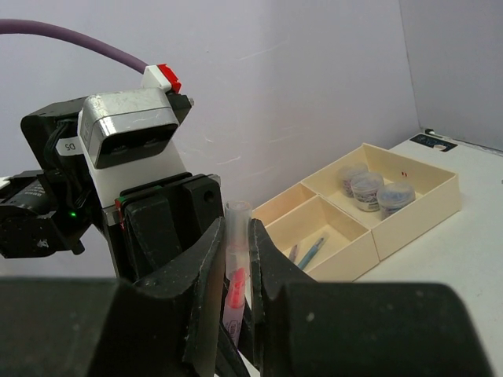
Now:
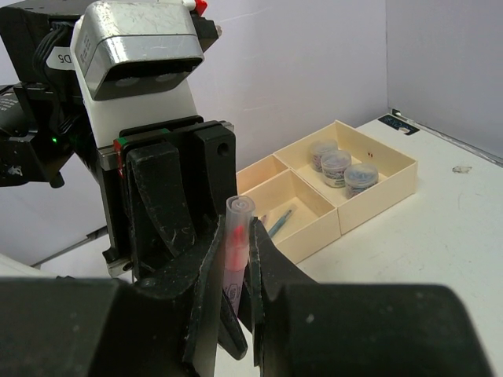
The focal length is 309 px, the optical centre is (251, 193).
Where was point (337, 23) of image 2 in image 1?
[355, 49]
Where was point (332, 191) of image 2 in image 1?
[366, 215]
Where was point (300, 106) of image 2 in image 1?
[326, 134]
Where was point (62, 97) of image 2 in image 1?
moved
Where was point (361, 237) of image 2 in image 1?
[403, 262]
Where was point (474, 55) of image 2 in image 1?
out of view
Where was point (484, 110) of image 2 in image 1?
out of view
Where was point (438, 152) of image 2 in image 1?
[482, 165]
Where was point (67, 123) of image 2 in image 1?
moved
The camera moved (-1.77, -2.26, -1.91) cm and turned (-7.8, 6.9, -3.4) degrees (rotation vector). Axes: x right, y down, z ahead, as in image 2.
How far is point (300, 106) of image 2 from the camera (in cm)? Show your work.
Match in image 1: (326, 134)
Lens distortion: small
Without the rotation = (326, 134) rotated by (7.8, -6.9, 3.4) degrees = (294, 94)
Disparity in y = 94 - 106 = -12 px
Pixels from centre = 94 - 193 = -99 px
Depth = (focal length * move down - pixels from centre * move ahead) / disparity = (309 * (-2.26) - (-99) * (-1.91)) / (-12) = (-698.34 - 189.09) / (-12) = -887.43 / (-12) = 74.0 cm
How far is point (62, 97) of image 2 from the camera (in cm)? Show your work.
Match in image 1: it moved, so can't triangulate
Depth by eye ~ 19.3 cm
